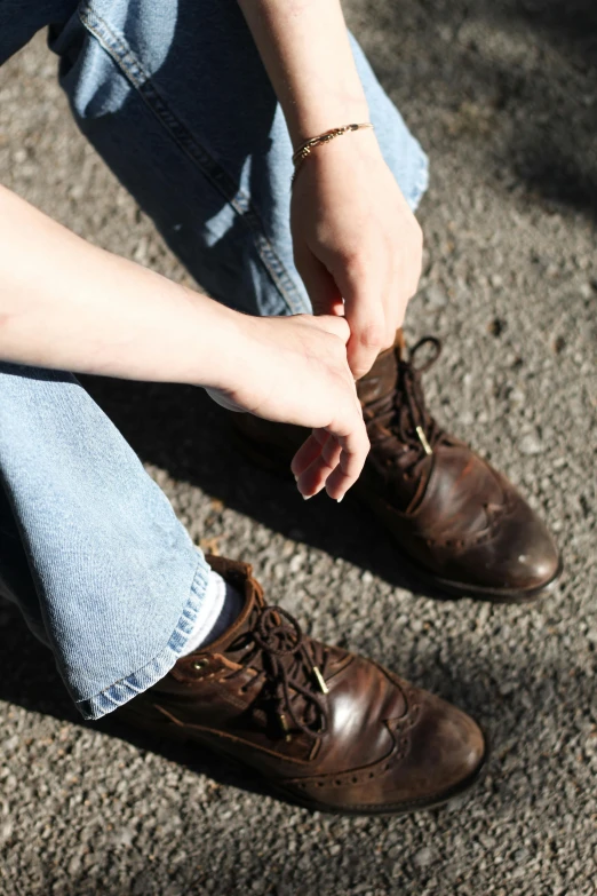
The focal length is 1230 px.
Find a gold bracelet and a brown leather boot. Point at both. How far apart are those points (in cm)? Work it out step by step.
Gold bracelet: at (320, 140), depth ≈ 78.4 cm
Brown leather boot: at (311, 715), depth ≈ 84.7 cm
Gap in the image plane ≈ 38.0 cm
Depth gap = 84.7 − 78.4 = 6.3 cm
Distance = √(gap in the image plane² + depth gap²) = √(38.0² + 6.3²) = 38.5 cm
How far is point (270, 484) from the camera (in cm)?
101.8
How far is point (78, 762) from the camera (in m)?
0.89
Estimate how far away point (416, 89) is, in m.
1.26
